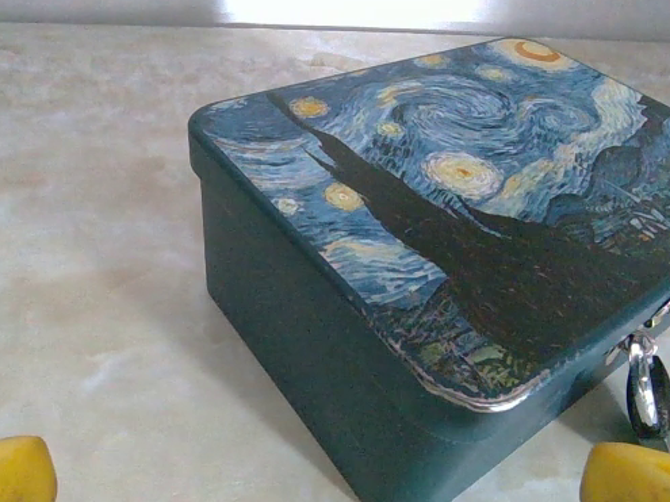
Prompt: Is the blue swirl-painted rectangular tin at <458, 256> closer to the image's left edge than to its right edge?
Response: no

Prompt: If you read the photo like a line of Hebrew text, does the blue swirl-painted rectangular tin at <458, 256> come after or before the middle?
Response: before

